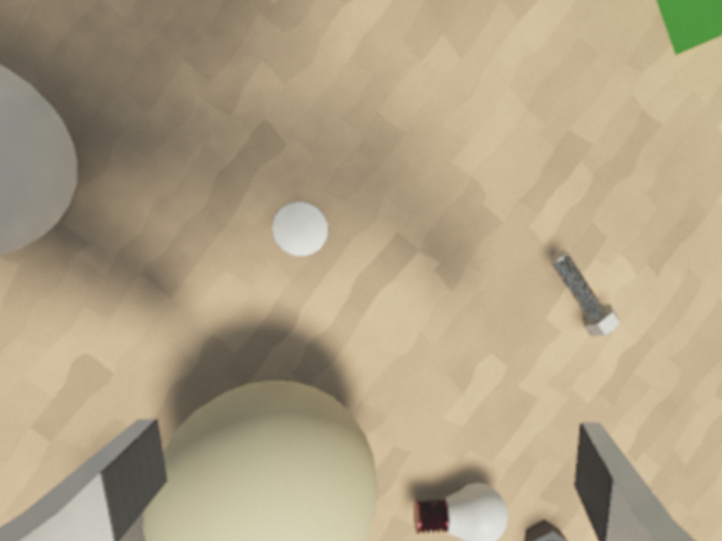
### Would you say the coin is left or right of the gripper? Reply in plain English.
The coin is positioned to the gripper's left.

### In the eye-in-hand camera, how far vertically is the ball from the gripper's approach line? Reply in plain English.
For the arm to point straight at the ball, its up/down shift in the gripper's own frame is 0.6 inches down.

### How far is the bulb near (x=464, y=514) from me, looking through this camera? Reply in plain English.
The image puts the bulb near (x=464, y=514) at a depth of 7.0 inches.

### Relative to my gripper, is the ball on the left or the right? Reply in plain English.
To line up with the ball, the gripper must shift left.

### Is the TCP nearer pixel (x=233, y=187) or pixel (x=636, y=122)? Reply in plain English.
Comparing pixel (x=233, y=187) with pixel (x=636, y=122), the fingertips are nearer to pixel (x=233, y=187).

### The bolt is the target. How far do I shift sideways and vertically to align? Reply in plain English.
Lining up the fingers on the bolt means moving them 2.9 inches right and 0.6 inches up.

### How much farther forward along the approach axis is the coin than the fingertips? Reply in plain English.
In the pointing direction, the distance still to close between the jaws and the coin is 2.6 inches.

